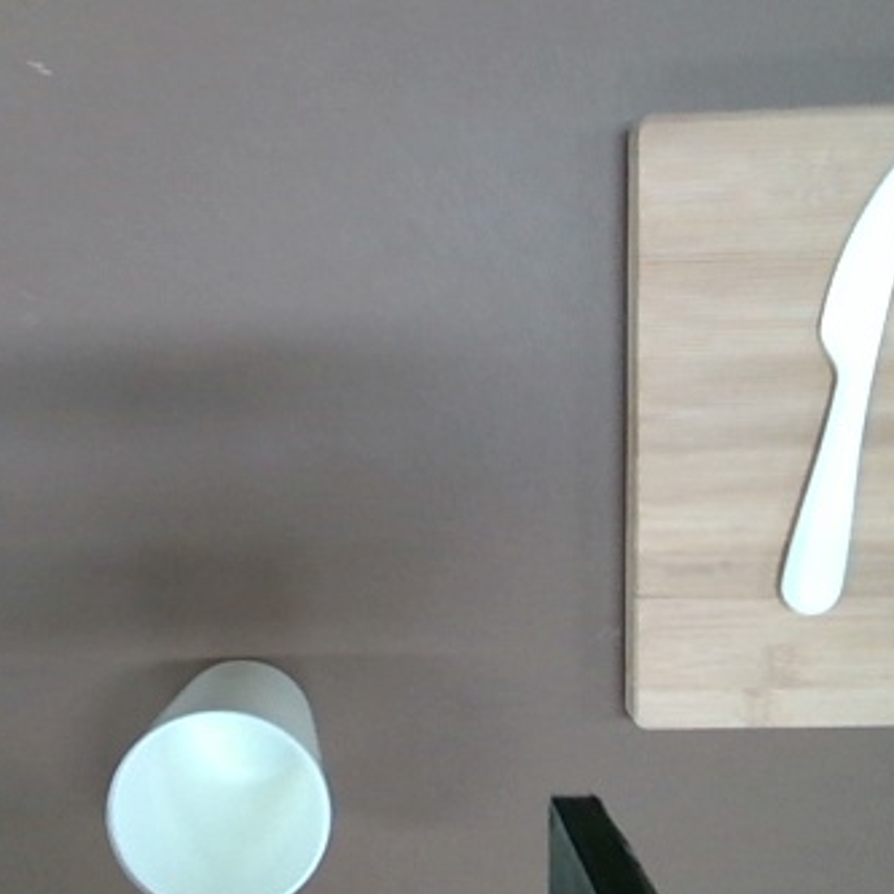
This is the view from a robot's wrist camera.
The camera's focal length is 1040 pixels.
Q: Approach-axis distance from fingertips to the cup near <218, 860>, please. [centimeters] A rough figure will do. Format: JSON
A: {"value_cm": 21}
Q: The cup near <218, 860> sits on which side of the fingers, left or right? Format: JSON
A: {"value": "left"}
